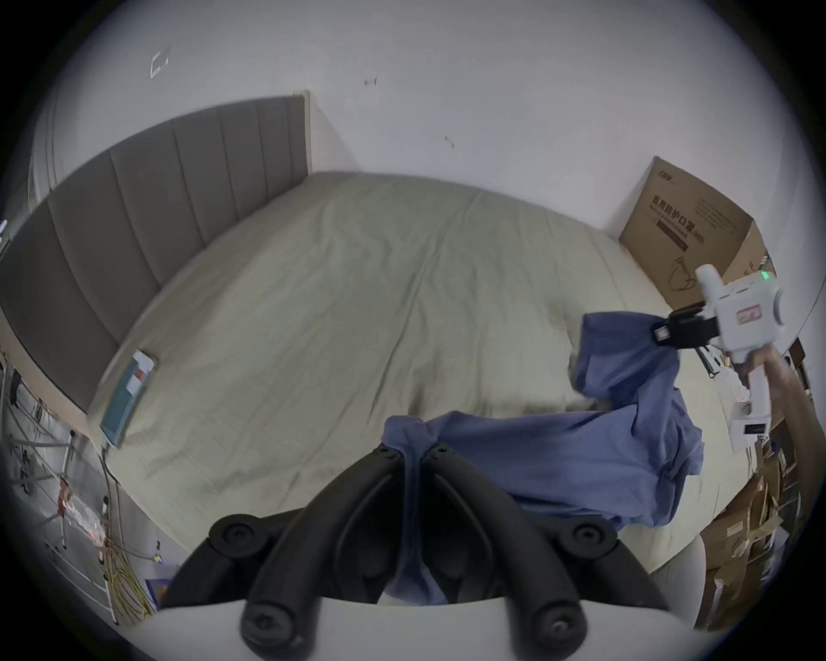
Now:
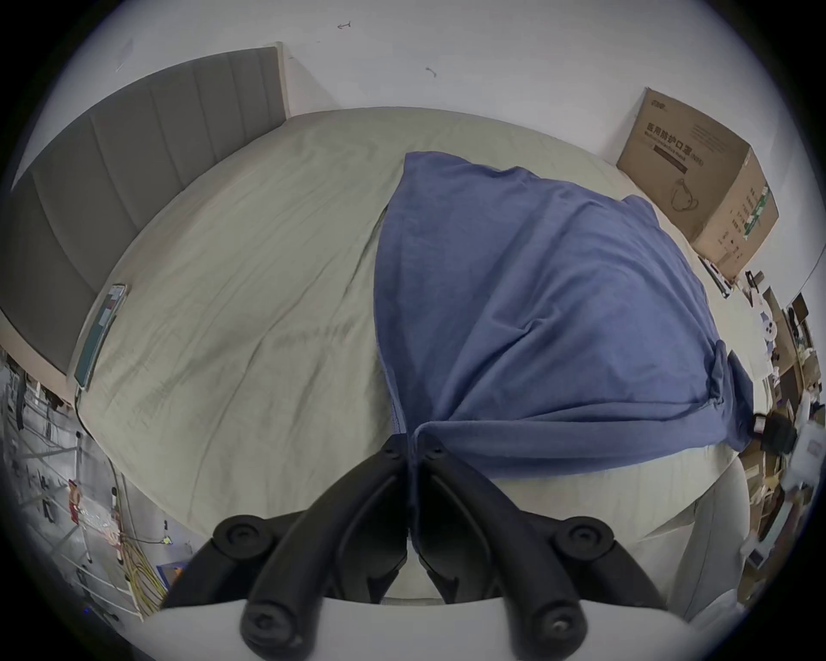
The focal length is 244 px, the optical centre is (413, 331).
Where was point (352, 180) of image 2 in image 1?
[368, 299]
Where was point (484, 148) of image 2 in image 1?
[492, 249]
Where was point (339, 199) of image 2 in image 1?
[356, 325]
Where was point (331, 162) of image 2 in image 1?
[349, 265]
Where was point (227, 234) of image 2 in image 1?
[253, 343]
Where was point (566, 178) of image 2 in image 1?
[566, 281]
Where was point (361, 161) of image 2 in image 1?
[377, 269]
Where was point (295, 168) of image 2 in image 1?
[314, 265]
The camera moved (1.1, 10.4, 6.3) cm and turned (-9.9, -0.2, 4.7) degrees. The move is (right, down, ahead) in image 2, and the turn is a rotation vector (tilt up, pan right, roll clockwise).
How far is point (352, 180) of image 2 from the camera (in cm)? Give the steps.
Same point in image 1: (368, 299)
Lens distortion: too large to triangulate
Depth by eye: about 29.1 cm
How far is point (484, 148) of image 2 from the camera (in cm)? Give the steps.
Same point in image 1: (492, 249)
Lens distortion: too large to triangulate
Depth by eye: about 41.1 cm
